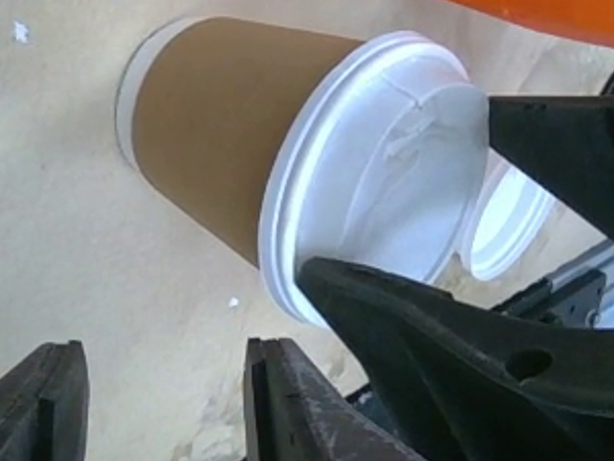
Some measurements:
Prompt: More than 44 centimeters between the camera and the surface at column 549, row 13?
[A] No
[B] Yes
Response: [A] No

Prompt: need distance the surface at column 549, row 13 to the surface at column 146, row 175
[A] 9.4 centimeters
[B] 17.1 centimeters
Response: [B] 17.1 centimeters

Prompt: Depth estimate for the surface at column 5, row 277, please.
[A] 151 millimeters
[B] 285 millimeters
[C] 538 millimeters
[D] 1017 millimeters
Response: [B] 285 millimeters

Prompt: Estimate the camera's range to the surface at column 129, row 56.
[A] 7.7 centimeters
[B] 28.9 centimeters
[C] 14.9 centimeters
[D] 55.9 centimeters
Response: [B] 28.9 centimeters

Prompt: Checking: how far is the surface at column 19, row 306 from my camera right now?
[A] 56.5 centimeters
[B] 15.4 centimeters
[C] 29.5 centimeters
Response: [C] 29.5 centimeters

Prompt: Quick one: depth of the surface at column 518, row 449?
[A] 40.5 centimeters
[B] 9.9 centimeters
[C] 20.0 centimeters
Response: [C] 20.0 centimeters

